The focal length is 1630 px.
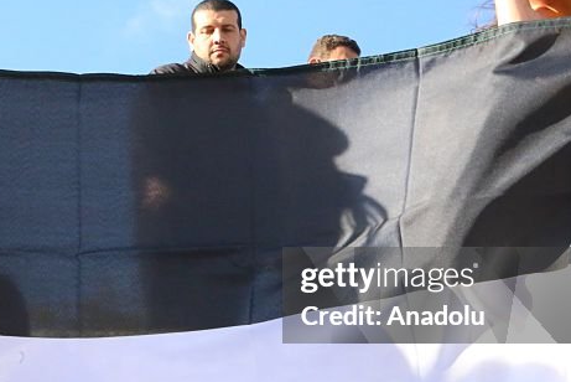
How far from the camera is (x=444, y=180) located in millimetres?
2868

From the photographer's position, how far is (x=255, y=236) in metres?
2.94

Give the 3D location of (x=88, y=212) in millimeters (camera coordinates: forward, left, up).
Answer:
(2940, 355, -39)

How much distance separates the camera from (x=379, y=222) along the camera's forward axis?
2898 millimetres

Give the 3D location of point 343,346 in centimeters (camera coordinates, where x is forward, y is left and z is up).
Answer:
(282, -10, -27)

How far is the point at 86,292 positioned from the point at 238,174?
0.36 metres

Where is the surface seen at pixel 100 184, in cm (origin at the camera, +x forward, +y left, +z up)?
(297, 34, 1)

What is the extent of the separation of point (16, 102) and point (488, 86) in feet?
2.81

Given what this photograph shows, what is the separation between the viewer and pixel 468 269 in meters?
2.81

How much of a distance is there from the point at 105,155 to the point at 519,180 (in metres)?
0.75

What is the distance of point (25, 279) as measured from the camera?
2883mm

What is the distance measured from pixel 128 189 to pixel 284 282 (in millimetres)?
334

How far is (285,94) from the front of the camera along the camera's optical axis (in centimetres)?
305

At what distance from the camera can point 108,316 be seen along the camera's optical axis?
2.87 m

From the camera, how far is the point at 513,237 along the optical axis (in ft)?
9.22

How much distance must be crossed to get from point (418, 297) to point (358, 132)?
351 millimetres

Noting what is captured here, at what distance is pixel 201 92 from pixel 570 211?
713 mm

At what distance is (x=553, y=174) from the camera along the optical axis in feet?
9.29
